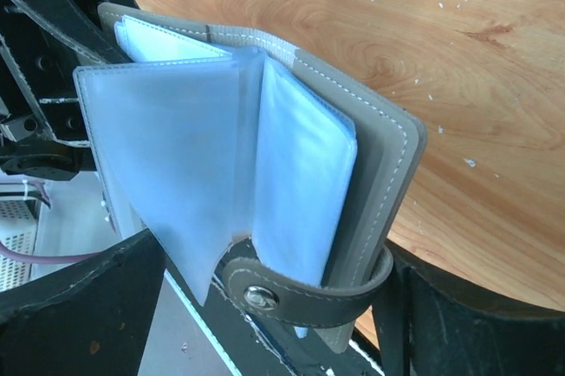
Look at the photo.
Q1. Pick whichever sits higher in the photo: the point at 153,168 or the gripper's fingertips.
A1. the point at 153,168

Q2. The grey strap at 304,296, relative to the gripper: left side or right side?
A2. right

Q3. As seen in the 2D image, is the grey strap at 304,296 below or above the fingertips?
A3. below

